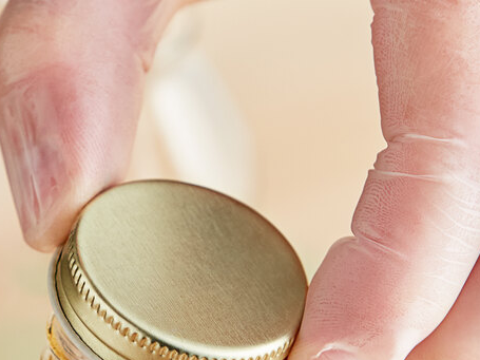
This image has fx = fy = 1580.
How far apart are the spot at pixel (272, 247) and the gold metal lid at (179, 290) in real space, point to point, in centimeters? Round it. -> 2 cm.
I'd like to know the distance between the spot at pixel (134, 359) and the spot at pixel (471, 174). Use centimeters. Round it. -> 7 cm.
The gold metal lid at (179, 290) is less than 14 cm from camera, true? Reply YES or NO. -> NO.
